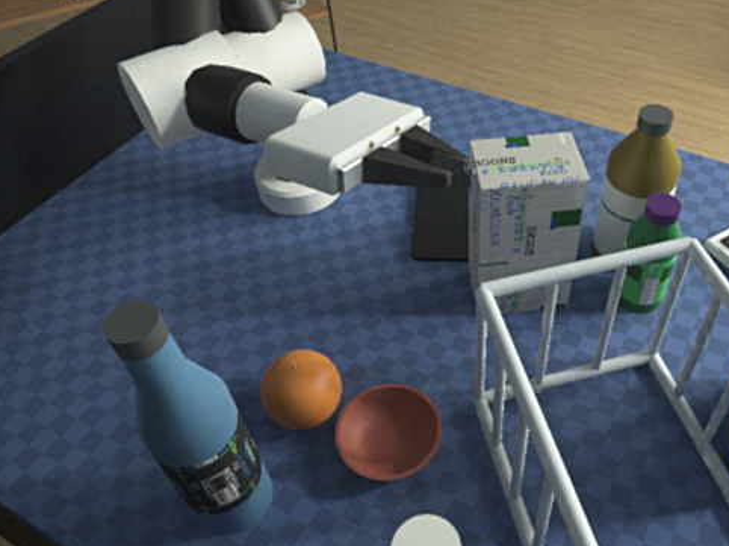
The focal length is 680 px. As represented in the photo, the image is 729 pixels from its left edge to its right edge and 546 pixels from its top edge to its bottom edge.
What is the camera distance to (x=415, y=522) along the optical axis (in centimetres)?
29.9

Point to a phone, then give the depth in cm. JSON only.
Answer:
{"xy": [442, 223], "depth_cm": 73.7}

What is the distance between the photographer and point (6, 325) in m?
0.72

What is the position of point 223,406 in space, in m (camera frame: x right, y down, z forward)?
(-0.090, 0.086, 0.456)

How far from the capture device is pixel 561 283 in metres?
0.62

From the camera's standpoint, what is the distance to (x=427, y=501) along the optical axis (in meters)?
0.54

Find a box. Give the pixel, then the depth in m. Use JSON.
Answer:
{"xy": [525, 212], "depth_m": 0.554}

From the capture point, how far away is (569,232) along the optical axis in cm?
57.3

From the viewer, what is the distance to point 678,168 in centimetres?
58.5

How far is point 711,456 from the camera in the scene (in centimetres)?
52.0

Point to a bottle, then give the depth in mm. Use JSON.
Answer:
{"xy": [635, 177], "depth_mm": 583}

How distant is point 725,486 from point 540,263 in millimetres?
235

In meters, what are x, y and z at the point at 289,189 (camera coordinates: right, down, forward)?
(-0.081, -0.092, 0.758)

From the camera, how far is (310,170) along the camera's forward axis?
1.505 ft
